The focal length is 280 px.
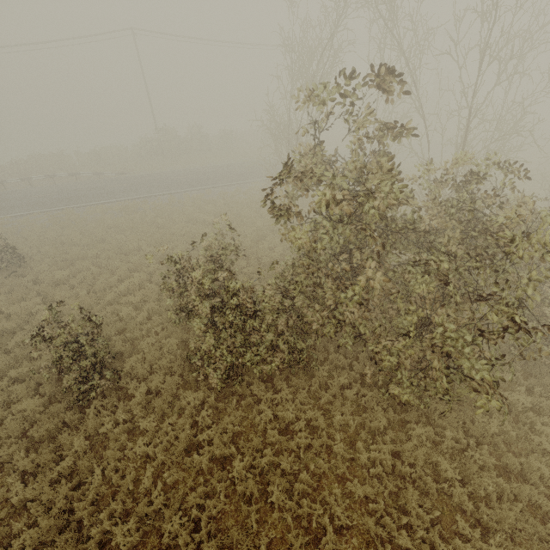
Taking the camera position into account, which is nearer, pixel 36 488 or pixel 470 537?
pixel 470 537

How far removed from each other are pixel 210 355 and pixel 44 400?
585cm

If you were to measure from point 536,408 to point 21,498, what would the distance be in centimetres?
1393

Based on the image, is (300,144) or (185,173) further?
(185,173)

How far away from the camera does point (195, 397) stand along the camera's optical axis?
27.8 feet

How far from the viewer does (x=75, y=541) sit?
18.4 ft

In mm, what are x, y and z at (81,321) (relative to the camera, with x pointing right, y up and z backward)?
(-5511, -1332, -7820)

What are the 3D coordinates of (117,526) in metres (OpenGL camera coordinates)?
(-3.59, -5.72, -6.26)

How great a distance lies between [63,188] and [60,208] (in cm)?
518

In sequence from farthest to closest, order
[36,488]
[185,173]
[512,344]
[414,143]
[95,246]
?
[414,143] → [185,173] → [95,246] → [512,344] → [36,488]

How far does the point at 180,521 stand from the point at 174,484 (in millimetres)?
1059

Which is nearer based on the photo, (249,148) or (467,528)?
(467,528)

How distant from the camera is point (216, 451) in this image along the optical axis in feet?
23.6

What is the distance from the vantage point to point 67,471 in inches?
279

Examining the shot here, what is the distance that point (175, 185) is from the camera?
24906 millimetres

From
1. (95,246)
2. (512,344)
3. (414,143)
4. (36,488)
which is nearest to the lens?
(36,488)

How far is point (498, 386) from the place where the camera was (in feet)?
18.2

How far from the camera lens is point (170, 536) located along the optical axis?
6.09 m

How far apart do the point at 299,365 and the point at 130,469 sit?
514 cm

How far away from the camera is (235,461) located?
6.61m

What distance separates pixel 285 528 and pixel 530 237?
7.58 m

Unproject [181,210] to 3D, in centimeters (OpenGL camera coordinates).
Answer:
(-698, 479, -2058)
